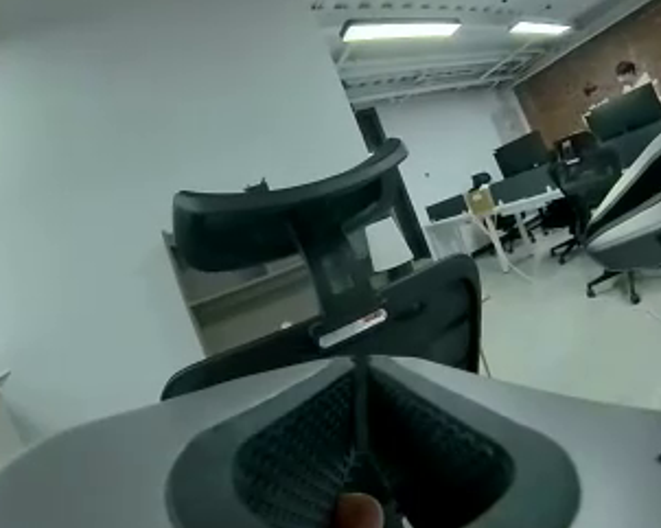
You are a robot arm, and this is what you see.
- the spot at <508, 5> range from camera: 274 cm
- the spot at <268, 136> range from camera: 131 cm
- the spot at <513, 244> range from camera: 408 cm
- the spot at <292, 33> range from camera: 137 cm
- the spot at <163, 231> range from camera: 114 cm
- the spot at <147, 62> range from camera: 116 cm
